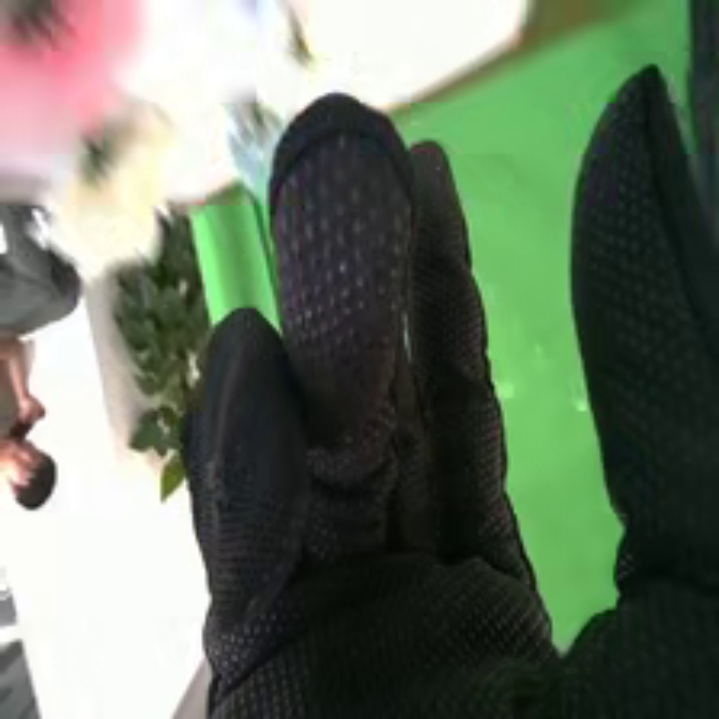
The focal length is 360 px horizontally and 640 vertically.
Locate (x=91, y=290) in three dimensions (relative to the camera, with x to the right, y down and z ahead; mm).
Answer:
(-1875, -259, 2484)

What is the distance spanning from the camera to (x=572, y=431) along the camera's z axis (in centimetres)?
122.3

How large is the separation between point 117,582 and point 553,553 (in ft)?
9.242

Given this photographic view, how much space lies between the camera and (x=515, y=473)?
1.273 meters

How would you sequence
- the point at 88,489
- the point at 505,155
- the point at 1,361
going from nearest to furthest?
the point at 505,155, the point at 1,361, the point at 88,489

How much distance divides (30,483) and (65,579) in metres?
0.952

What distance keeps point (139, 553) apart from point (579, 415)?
284.0 centimetres

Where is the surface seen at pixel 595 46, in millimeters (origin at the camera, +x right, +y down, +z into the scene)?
(697, -524, 1077)

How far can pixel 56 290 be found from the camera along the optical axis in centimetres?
175.9

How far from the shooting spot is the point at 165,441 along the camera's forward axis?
2.710 m

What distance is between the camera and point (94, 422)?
8.125 ft

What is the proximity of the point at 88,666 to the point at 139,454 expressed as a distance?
941 millimetres

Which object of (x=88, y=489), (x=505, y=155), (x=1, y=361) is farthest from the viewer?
(x=88, y=489)

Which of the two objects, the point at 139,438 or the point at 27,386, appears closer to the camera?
the point at 27,386

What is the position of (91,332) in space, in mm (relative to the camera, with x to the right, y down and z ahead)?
(-1861, -95, 2465)

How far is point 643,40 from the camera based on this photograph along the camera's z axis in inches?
42.30

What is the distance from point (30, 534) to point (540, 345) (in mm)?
3232

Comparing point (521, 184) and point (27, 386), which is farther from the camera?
point (27, 386)

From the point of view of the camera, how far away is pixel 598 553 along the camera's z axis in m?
1.245

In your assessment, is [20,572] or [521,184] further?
[20,572]

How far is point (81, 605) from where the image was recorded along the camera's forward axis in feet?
8.403

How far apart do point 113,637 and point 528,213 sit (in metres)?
3.089

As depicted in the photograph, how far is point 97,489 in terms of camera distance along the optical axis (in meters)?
2.506
